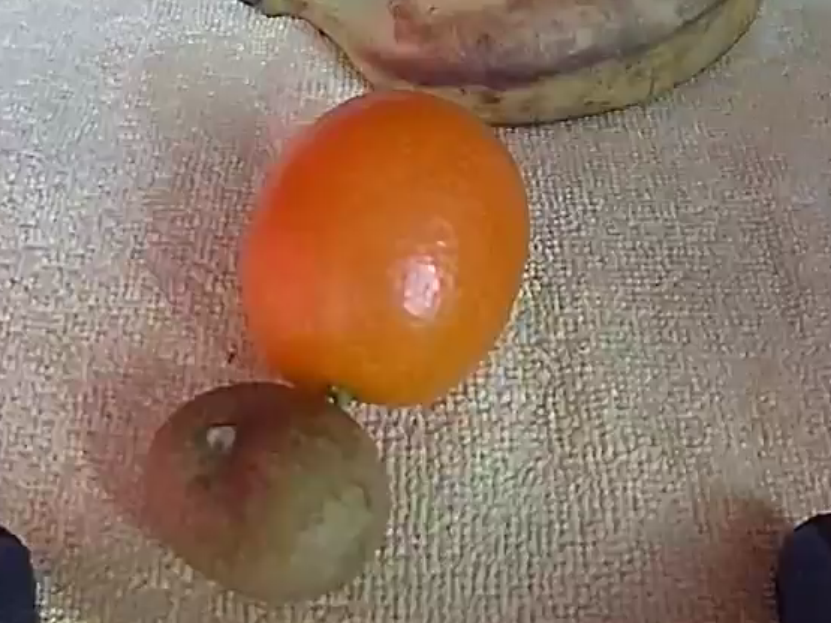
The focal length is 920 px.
[request] Reading this image like a line of Arabic text, which would you reach first, the spotted banana or the large orange at pixel (385, 247)? Return JSON.
[reply] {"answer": "the spotted banana"}
[request] From the camera's view, a person staring at the spotted banana hears 'look at the large orange at pixel (385, 247)'. Which way do they turn, right or left? Return JSON.
[reply] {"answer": "left"}
[request] If someone said the brownish-green round fruit at pixel (270, 491) is nearer the camera than the spotted banana, would they be right or wrong? Return JSON.
[reply] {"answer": "right"}
[request] If the robot kept only the right half of the image, would the brownish-green round fruit at pixel (270, 491) still be visible? Return JSON.
[reply] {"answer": "no"}
[request] At a constant speed, which of the brownish-green round fruit at pixel (270, 491) or the spotted banana would the camera reach sooner if heading straight for it? Return JSON.
[reply] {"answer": "the brownish-green round fruit"}
[request] In pixel coordinates where y counts downward from the top row, which of the large orange at pixel (385, 247) or the spotted banana has the larger y value? Return JSON.
[reply] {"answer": "the large orange"}
